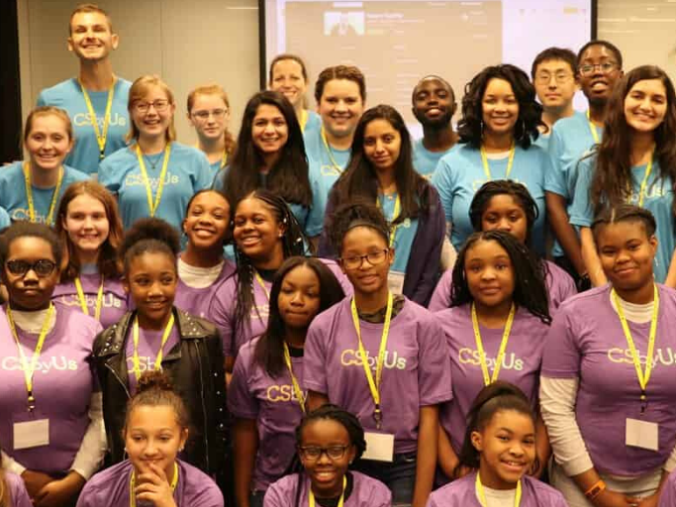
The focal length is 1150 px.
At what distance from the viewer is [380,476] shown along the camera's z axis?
12.2ft

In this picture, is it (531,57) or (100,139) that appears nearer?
(100,139)

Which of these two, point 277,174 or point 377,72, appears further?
point 377,72

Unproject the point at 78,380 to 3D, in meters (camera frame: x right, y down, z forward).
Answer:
(-0.83, 0.41, 3.73)

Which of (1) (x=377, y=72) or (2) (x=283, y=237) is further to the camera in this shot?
(1) (x=377, y=72)

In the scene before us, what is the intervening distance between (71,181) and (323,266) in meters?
1.41

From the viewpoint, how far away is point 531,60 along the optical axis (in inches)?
299

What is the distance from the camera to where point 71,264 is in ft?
13.9

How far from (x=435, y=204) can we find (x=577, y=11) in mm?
3539

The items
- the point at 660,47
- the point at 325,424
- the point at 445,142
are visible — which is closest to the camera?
the point at 325,424

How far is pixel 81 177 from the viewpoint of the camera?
4857 mm

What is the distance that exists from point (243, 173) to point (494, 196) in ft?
3.57

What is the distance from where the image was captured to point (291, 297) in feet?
12.6

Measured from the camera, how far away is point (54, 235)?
3962mm

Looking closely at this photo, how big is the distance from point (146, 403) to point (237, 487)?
2.10 ft

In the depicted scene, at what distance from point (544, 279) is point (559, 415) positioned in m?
0.54

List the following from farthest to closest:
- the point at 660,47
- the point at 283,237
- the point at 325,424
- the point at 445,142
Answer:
the point at 660,47 > the point at 445,142 > the point at 283,237 > the point at 325,424

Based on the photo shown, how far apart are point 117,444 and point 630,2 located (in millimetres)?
5180

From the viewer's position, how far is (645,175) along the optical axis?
425 centimetres

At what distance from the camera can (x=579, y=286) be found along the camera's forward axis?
4485 mm

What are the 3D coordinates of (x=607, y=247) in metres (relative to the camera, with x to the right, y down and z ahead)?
(0.85, -0.02, 3.57)

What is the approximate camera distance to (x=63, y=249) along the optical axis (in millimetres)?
4168

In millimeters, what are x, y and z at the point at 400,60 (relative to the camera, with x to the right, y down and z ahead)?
(419, -1293, 7688)
